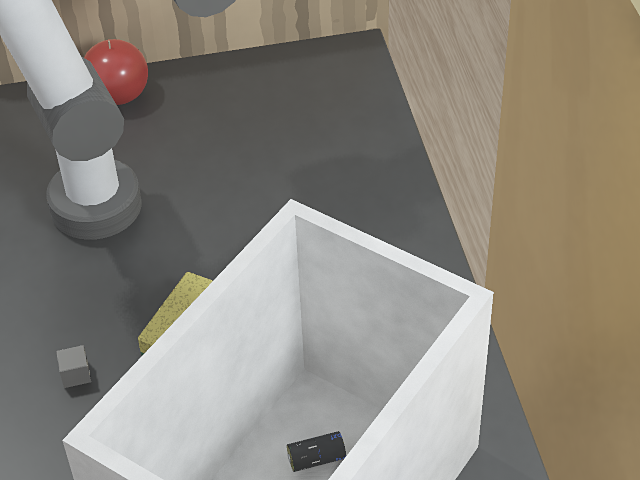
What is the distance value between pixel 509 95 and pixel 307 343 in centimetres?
65.0

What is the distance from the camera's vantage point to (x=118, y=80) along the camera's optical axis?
155.0cm

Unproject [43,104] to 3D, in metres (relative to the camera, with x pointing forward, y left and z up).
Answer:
(1.338, 0.274, 0.134)

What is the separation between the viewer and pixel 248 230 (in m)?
1.453

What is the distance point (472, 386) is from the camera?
1.154m

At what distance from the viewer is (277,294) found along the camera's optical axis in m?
1.196

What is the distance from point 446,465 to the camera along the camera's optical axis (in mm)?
1185

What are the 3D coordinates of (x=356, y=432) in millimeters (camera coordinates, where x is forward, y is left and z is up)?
(1266, -34, -181)

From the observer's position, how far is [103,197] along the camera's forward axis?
4.709 ft

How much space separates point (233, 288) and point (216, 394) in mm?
110

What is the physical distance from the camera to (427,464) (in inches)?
44.57

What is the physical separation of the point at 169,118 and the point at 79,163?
21.2 cm

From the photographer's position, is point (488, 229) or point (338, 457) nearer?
point (338, 457)

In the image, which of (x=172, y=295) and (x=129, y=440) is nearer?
(x=129, y=440)

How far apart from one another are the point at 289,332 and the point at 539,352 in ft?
2.303

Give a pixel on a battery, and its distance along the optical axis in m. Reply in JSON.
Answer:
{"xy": [316, 451], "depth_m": 1.225}

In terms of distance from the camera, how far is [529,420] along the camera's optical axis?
198.5 centimetres

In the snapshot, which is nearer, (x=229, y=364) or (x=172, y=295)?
(x=229, y=364)
